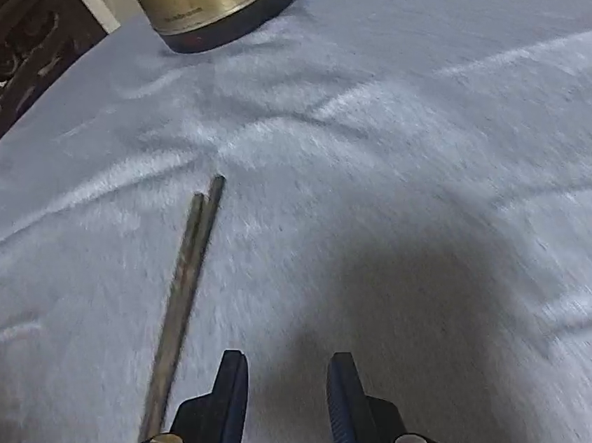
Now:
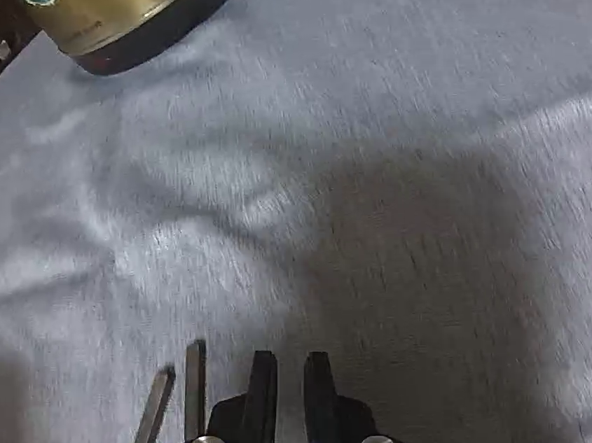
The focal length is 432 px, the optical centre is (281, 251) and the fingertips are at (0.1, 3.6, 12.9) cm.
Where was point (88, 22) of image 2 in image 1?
[190, 8]
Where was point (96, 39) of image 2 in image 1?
[192, 22]
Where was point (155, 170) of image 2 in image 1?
[247, 98]
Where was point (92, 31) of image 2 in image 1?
[190, 16]
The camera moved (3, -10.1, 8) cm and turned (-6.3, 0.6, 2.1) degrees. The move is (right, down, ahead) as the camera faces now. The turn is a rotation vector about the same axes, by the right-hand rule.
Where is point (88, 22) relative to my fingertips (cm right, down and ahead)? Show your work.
Same point in image 1: (190, 8)
Lens distortion: too large to triangulate
Depth ≈ 22.4 cm
Right of the camera ≈ -12.2 cm
Down from the camera ≈ -14.5 cm
From the fingertips = (right, down, depth) - fingertips = (-12.2, -14.5, 22.4) - (0.1, 3.6, 12.9) = (-12.3, -18.1, 9.5) cm
Between the fingers? no
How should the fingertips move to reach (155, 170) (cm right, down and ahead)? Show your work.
Same point in image 1: (247, 98)
Lens distortion: small
Corrected for the turn = (247, 98) rotated by (6.3, -0.6, -2.1) degrees = (234, 43)
Parallax in y = 43 - 170 = -127 px
Pixels from centre = 43 - 251 = -208 px
Depth = (focal length · move down - pixels from centre · move ahead) / parallax = (432 · (-10.1) - (-208) · 8) / (-127) = (-4363.2 - (-1664)) / (-127) = -2699.2 / (-127) = 21.3 cm
Right of the camera ≈ -6.5 cm
Down from the camera ≈ -4.2 cm
From the fingertips = (right, down, depth) - fingertips = (-6.5, -4.2, 21.3) - (0.1, 3.6, 12.9) = (-6.6, -7.8, 8.4) cm
Between the fingers? no
